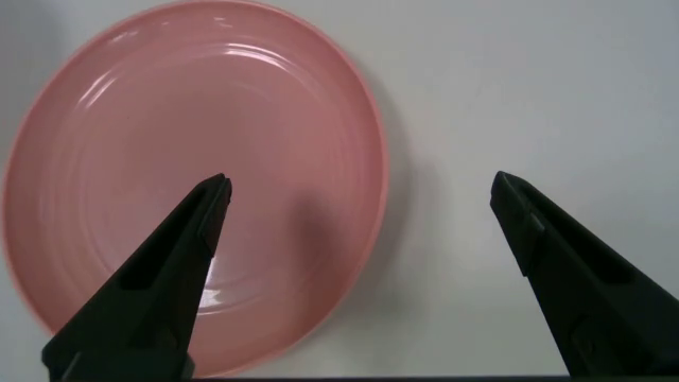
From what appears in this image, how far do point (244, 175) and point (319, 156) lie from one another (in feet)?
0.124

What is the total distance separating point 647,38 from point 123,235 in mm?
272

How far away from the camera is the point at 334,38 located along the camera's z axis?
0.180 meters

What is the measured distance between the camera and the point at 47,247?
0.536 ft

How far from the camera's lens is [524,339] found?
0.144 m

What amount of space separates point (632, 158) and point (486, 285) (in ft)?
0.293

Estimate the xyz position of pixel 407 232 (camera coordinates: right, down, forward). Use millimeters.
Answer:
(33, 18, 157)

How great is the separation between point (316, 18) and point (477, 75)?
89mm

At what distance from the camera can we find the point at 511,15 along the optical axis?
17.5cm

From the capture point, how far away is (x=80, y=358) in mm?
62

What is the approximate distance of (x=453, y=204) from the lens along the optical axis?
0.158 metres

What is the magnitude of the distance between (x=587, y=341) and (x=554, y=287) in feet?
0.048

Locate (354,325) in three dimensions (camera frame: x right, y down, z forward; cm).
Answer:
(0.8, 5.8, 15.1)

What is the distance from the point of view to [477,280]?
0.493 feet

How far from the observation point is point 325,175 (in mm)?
164

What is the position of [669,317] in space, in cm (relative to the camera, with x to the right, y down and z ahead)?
(6.3, 2.3, 6.4)

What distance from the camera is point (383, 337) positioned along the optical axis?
0.149m

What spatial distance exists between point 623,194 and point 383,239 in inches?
4.27
